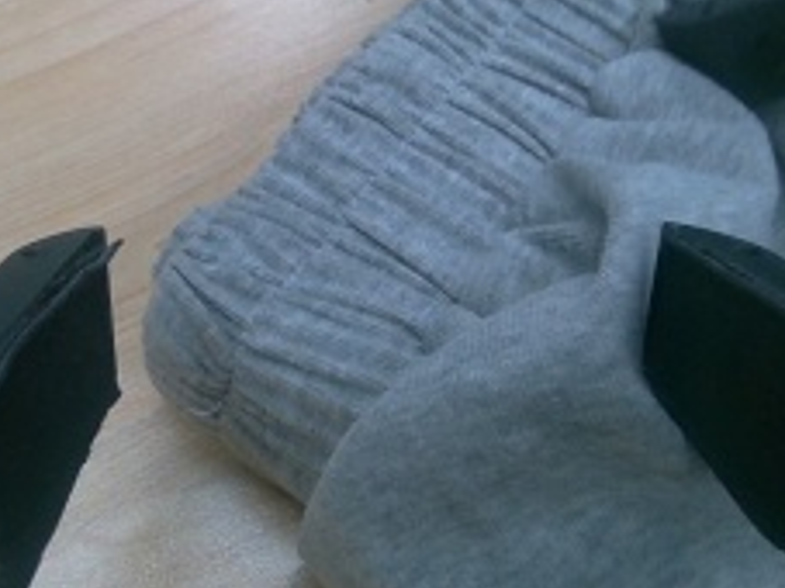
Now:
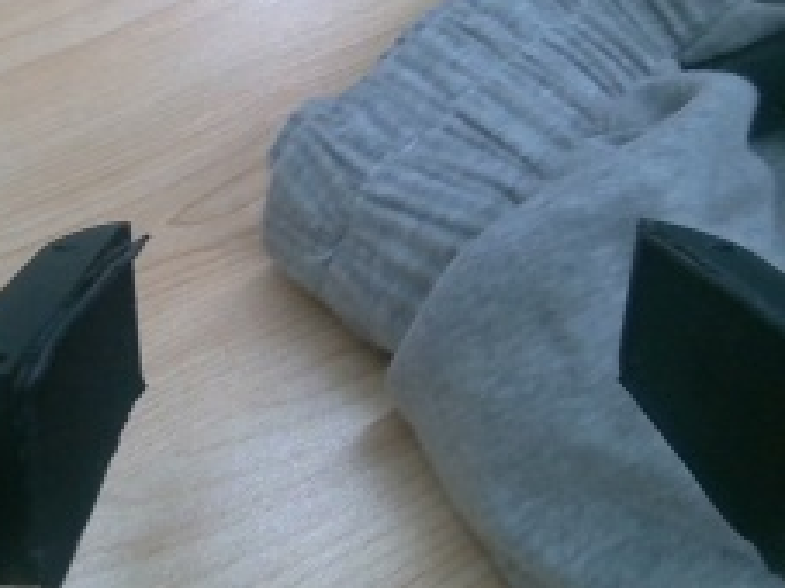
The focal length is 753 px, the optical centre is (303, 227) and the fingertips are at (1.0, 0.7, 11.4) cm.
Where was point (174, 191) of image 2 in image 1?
[163, 213]
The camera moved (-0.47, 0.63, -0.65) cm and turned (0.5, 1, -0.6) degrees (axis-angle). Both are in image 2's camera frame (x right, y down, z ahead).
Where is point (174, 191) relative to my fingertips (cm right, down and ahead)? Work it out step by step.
Same point in image 1: (163, 213)
Lens distortion: small
Without the rotation = (163, 213) rotated by (-0.5, -1, 0.6) degrees = (149, 218)
Disparity in y = 218 − 191 = 27 px
Pixels from centre = 218 − 227 = -9 px
Depth = (focal length × move down − pixels from centre × move ahead) / disparity = (753 × 0.63 − (-9) × (-0.65)) / 27 = (474.39 − 5.85) / 27 = 468.54 / 27 = 17.4 cm
Right of the camera = (x − centre x) × depth / focal length = (174 − 303) × 17.4 / 753 = -3.0 cm
Down from the camera = (y − centre y) × depth / focal length = (191 − 227) × 17.4 / 753 = -0.8 cm
From the fingertips = (right, down, depth) − fingertips = (-3.0, -0.8, 17.4) − (1.0, 0.7, 11.4) = (-4.0, -1.5, 6.0) cm
Between the fingers? no
